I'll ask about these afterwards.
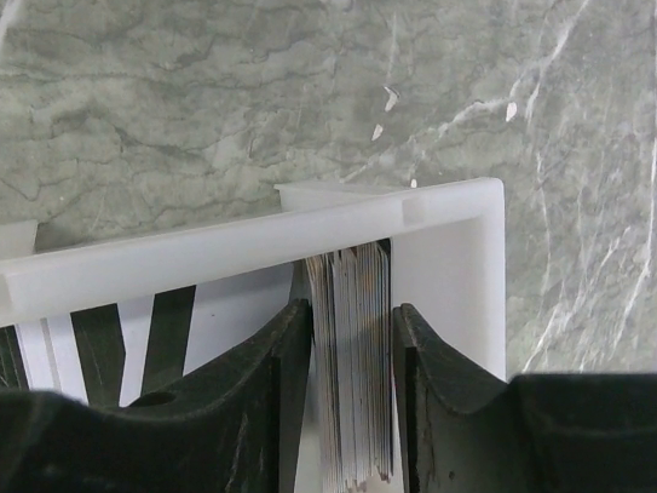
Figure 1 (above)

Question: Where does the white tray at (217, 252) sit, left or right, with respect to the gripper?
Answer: left

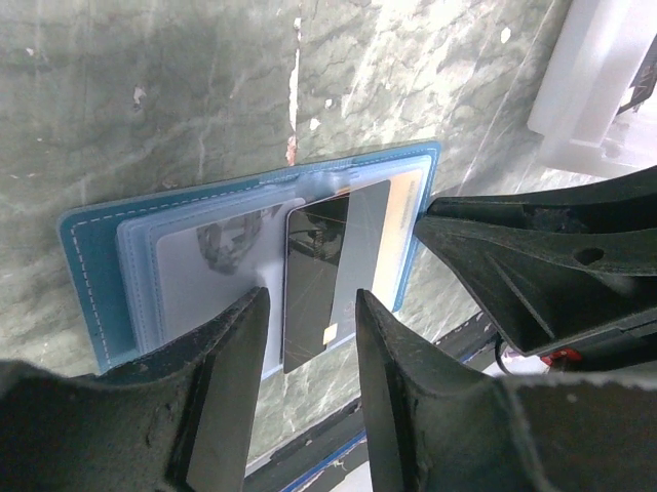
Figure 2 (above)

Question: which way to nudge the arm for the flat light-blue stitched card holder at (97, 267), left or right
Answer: left

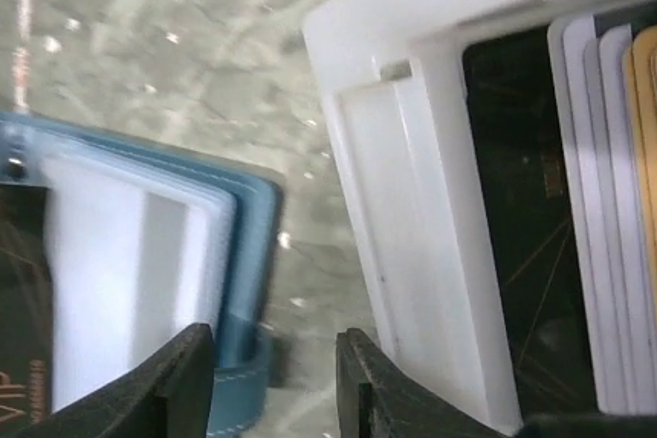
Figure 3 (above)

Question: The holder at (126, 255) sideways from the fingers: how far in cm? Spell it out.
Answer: four centimetres left

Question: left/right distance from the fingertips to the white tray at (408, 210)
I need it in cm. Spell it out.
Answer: two centimetres right

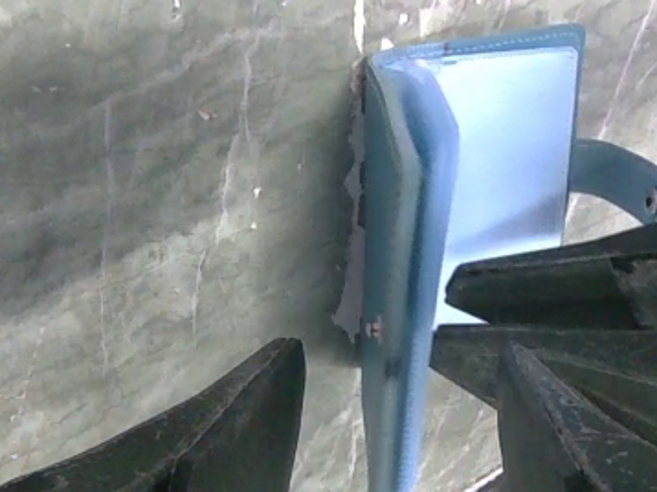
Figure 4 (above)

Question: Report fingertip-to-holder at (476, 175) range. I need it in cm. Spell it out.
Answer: eight centimetres

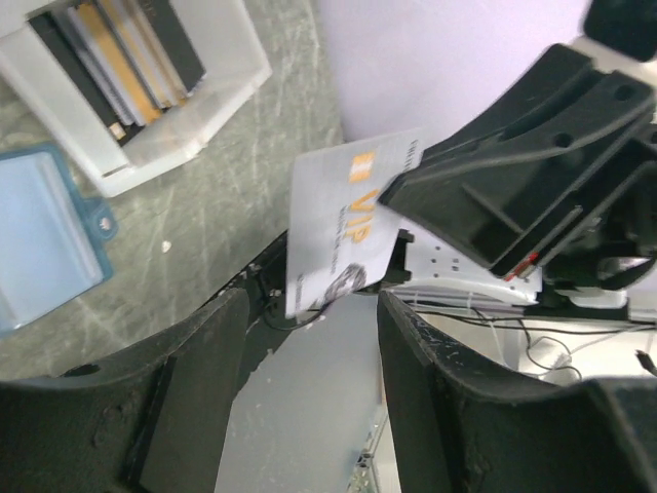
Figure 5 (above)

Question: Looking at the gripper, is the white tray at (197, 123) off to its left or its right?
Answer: left

